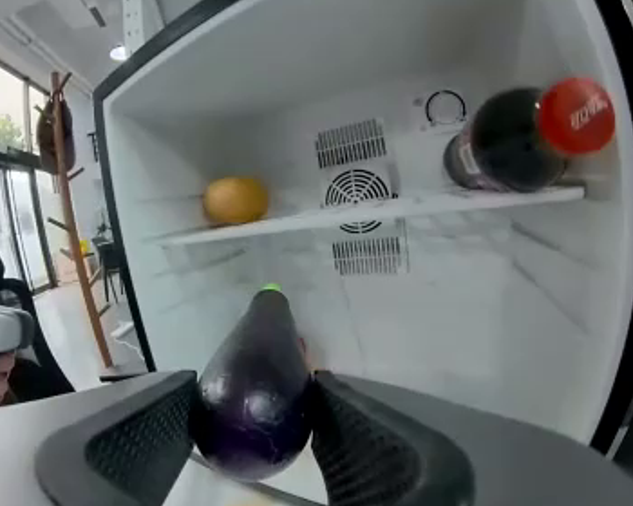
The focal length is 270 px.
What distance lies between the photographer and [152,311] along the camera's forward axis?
0.821ft

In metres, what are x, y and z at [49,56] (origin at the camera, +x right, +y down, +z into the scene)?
(-4.528, -3.538, 2.678)

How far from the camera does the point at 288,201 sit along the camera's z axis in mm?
378

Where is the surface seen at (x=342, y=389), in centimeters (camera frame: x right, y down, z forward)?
(1.0, 4.8, 9.3)

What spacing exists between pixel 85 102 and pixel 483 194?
24.335 feet

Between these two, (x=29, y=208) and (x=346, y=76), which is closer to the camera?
(x=346, y=76)

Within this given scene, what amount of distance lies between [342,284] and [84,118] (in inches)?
277.50

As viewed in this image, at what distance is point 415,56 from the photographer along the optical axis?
0.244m

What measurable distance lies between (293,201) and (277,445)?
1.058 feet

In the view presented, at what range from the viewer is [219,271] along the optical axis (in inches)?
13.55

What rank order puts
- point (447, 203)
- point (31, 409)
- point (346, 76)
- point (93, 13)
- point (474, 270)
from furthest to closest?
1. point (93, 13)
2. point (474, 270)
3. point (346, 76)
4. point (447, 203)
5. point (31, 409)

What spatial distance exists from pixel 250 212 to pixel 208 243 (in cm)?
7.2

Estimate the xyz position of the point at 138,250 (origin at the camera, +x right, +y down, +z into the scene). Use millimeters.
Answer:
(-178, -1, 237)

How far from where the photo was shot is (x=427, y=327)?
0.362 m

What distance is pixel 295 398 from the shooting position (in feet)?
0.312

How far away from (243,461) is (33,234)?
5.723 meters

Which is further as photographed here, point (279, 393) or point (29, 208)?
point (29, 208)

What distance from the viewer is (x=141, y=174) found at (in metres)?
0.239

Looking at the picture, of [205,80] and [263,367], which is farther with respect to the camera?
[205,80]

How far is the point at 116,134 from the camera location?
8.29 inches

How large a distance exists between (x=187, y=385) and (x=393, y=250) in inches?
12.04

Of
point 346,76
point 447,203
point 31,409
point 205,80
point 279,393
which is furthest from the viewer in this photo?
point 346,76

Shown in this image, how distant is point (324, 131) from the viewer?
34.2 cm
